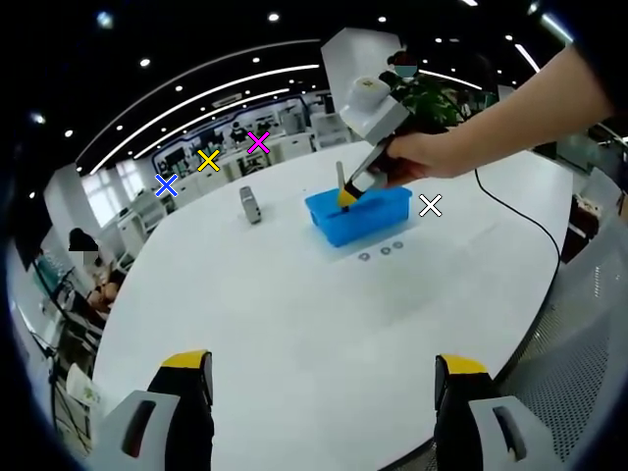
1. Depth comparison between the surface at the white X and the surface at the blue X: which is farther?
The surface at the blue X.
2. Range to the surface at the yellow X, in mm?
4219 millimetres.
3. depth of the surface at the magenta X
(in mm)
3741 millimetres.
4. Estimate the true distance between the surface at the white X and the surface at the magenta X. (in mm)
4377 millimetres.
